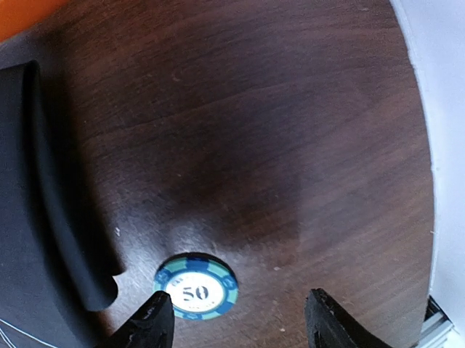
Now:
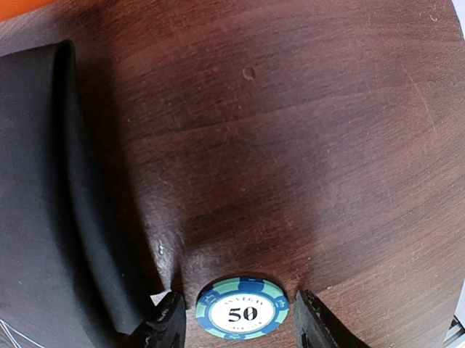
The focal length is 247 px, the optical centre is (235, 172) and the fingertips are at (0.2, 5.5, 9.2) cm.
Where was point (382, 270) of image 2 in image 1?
[330, 252]
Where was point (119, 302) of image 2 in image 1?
[85, 280]
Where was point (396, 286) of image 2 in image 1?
[350, 269]
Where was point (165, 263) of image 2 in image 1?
[122, 244]
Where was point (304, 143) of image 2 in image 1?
[230, 132]
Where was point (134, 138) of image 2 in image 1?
[90, 136]
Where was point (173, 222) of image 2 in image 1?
[125, 207]
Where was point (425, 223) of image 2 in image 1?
[371, 206]
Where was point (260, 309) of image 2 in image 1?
[210, 288]
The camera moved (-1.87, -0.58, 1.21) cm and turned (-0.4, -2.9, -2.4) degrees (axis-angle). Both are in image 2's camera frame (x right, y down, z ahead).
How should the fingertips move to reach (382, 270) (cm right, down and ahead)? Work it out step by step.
In image 1: (330, 252)
Lens distortion: too large to triangulate
Estimated depth: about 9.5 cm
Right of the camera: about 6.8 cm
Down from the camera: about 4.6 cm
Offset = (right, down, depth) - fingertips = (6.8, 4.6, 9.5) - (0.2, 5.5, 9.2) = (6.6, -0.9, 0.3) cm
Between the fingers? no
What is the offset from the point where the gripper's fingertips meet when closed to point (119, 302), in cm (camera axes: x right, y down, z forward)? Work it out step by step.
In image 1: (85, 280)
Lens distortion: significant, but it mostly cancels in the depth
Without the rotation = (85, 280) rotated by (0.4, 2.9, 2.4) degrees = (98, 269)
Parallax in y = 269 - 302 = -33 px
Pixels from centre = 269 - 172 = 97 px
Depth = (focal length * move down - pixels from centre * move ahead) / parallax = (247 * (-0.58) - 97 * 1.21) / (-33) = (-143.26 - 117.37) / (-33) = -260.63 / (-33) = 7.9 cm
Right of the camera: about -4.5 cm
Down from the camera: about 5.0 cm
Offset = (right, down, depth) - fingertips = (-4.5, 5.0, 7.9) - (0.2, 5.5, 9.2) = (-4.7, -0.5, -1.3) cm
Between the fingers? maybe
